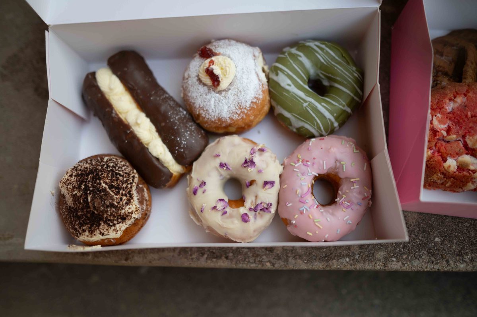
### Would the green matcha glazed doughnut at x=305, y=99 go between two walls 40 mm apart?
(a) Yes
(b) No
(b)

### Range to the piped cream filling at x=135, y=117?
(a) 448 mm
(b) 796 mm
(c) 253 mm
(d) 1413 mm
(a)

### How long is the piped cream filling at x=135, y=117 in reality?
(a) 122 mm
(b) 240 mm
(a)

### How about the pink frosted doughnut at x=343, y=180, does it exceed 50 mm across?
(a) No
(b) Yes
(b)

